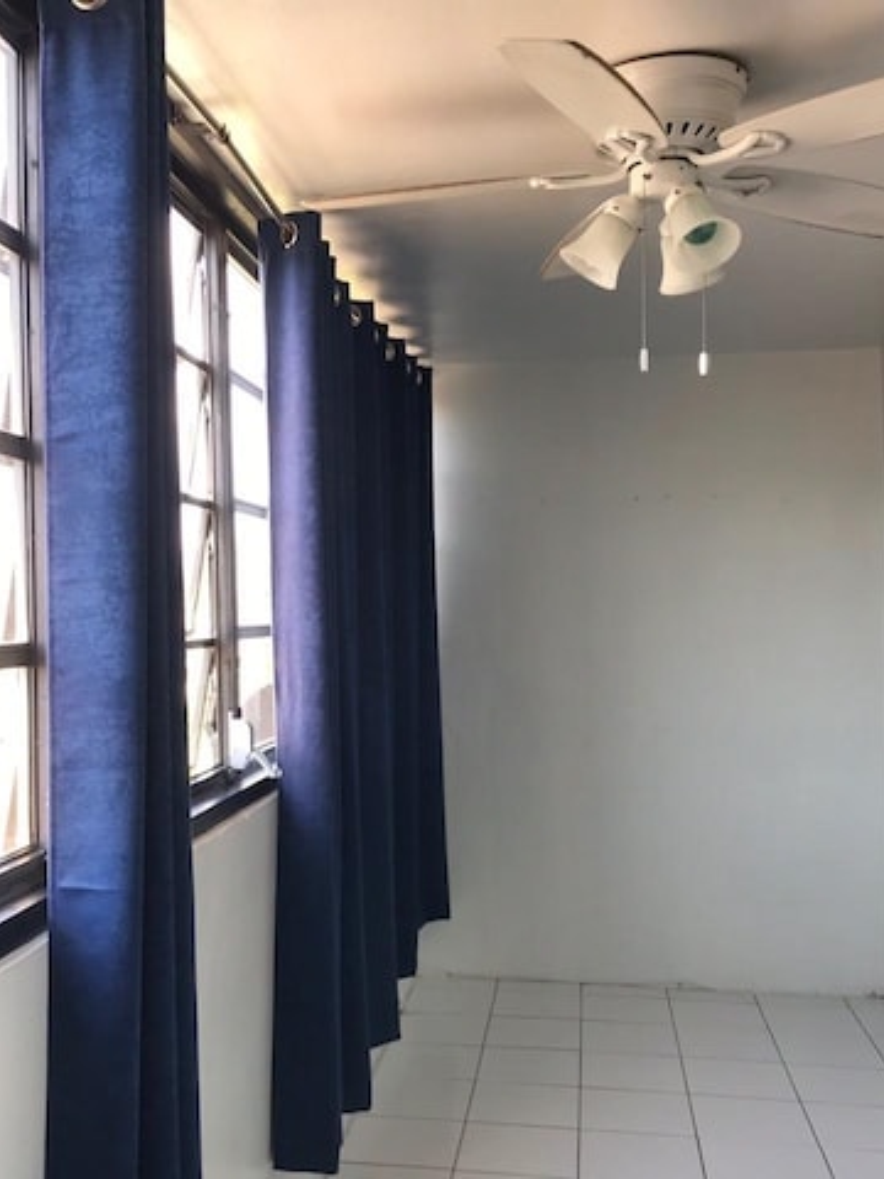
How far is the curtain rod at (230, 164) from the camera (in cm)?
222.9
